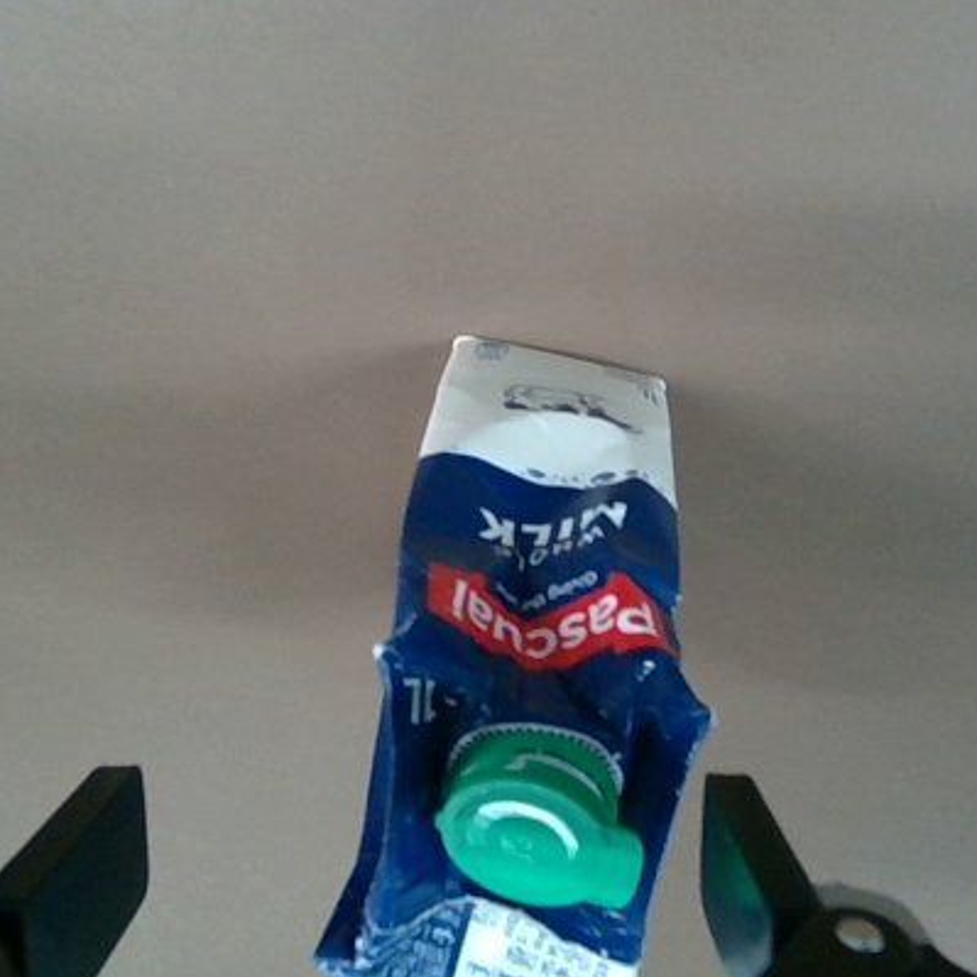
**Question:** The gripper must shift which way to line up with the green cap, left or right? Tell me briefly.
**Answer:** Easy: right.

